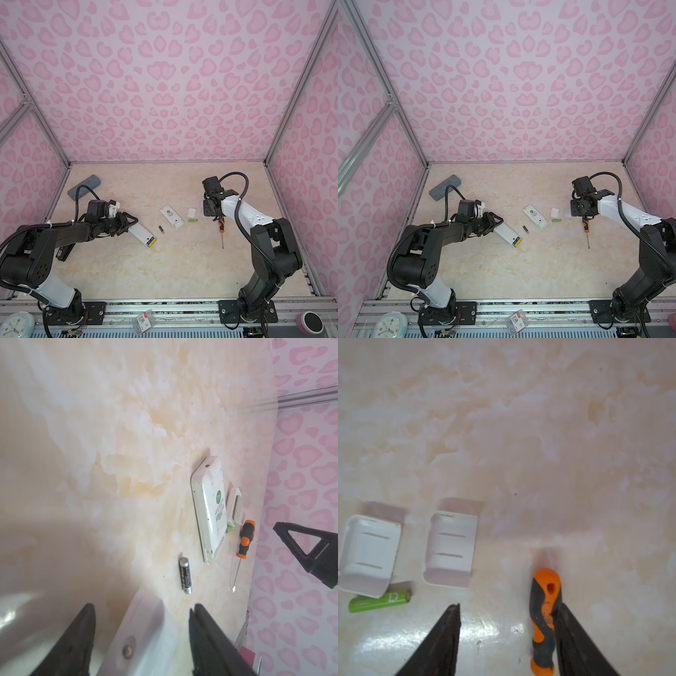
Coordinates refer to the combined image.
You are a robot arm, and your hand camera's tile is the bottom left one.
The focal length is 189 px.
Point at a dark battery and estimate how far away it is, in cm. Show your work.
Location: (185, 576)
Edges: (182, 554), (187, 594)
Apparent size = √((187 − 182)² + (594 − 554)²) = 40 px
True size ≈ 4.5 cm
Distance = focal length × true size ÷ apparent size = 189 × 4.5 ÷ 40 = 21.3 cm
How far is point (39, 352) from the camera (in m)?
0.078
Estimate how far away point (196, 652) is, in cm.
8.5
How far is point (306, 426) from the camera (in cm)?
64.2
